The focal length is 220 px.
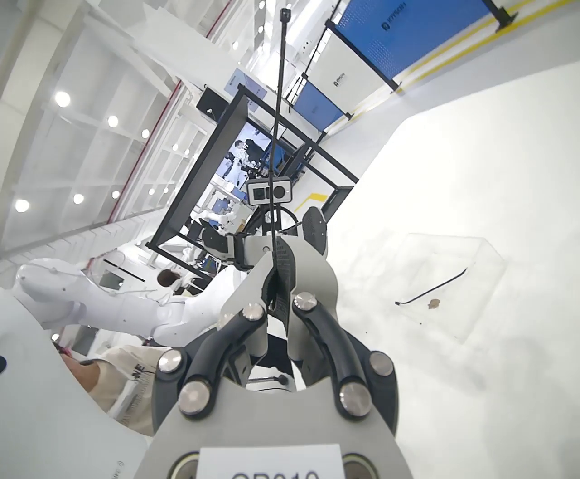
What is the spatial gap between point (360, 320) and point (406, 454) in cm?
15.7

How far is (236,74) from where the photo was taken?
2288 mm

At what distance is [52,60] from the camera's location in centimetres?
199.7

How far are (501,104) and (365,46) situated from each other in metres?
2.405

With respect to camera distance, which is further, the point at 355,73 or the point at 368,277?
the point at 355,73

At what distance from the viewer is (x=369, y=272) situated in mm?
361

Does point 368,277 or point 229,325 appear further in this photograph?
point 368,277

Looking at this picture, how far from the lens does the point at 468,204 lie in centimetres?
27.1

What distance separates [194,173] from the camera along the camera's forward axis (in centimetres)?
82.6

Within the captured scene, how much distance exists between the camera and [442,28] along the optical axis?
1570mm

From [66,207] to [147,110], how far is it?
1.892 m

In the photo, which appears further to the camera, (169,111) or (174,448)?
(169,111)

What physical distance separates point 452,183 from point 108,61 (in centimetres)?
377.3

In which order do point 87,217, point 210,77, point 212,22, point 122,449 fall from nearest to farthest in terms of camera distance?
point 122,449 → point 210,77 → point 212,22 → point 87,217

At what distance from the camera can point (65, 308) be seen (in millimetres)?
391

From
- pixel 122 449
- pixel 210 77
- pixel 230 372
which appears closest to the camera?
pixel 230 372

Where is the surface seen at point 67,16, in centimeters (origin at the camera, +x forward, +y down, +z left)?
(185.0, -210.5, 213.1)

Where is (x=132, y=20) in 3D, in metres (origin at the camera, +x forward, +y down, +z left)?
(2.144, -2.230, 1.605)

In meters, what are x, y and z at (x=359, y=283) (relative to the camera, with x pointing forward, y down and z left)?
(0.369, 0.093, -0.129)

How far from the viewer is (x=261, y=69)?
3.934 meters

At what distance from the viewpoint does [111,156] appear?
3286 mm

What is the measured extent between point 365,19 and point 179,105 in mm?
2894

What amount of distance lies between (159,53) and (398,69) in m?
2.505
